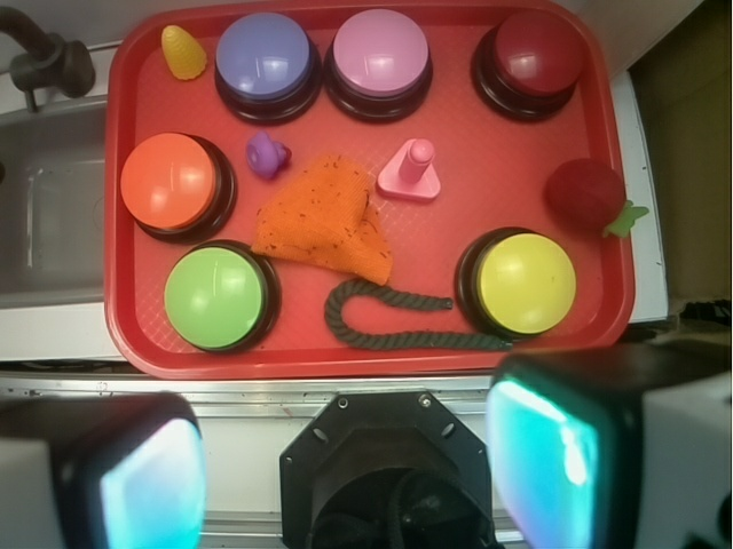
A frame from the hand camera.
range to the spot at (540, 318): 26.1 cm
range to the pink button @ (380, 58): 27.5 cm
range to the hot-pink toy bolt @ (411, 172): 26.8 cm
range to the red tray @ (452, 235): 30.0 cm
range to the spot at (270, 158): 28.1 cm
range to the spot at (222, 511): 28.5 cm
